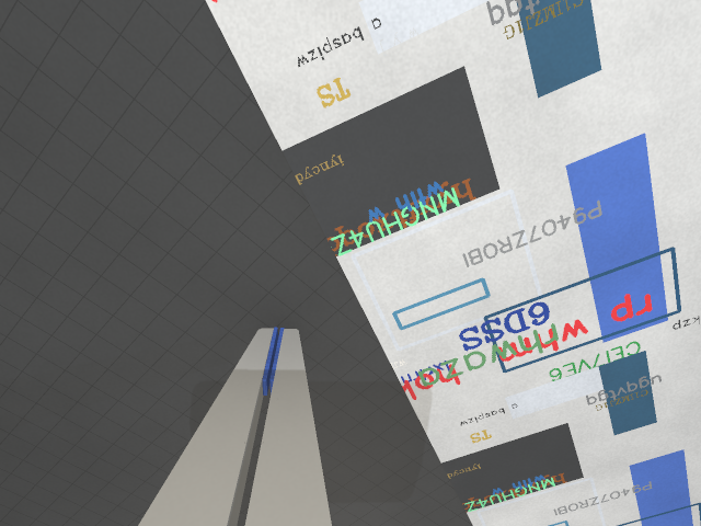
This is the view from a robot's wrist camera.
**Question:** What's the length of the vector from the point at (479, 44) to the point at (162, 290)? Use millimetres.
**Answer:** ~93mm

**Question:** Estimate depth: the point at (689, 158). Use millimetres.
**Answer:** It's about 99mm away.

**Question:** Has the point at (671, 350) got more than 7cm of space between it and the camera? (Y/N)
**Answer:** Y.

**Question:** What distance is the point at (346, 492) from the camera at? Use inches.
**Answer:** Somewhere near 6in.

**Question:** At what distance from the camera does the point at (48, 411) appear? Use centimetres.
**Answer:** I'd estimate 13cm.

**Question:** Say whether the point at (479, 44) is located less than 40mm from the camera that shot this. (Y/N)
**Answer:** N.

